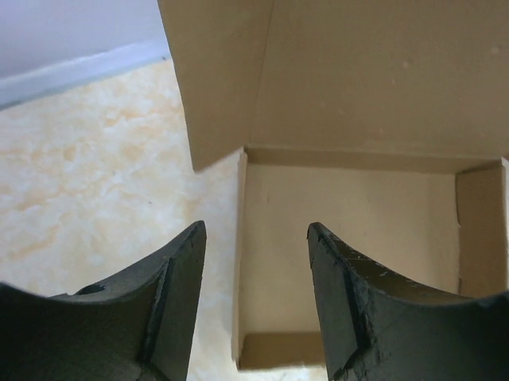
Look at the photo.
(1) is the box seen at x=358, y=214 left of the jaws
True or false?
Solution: False
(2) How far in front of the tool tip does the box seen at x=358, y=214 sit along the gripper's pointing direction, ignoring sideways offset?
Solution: 5 in in the pointing direction.
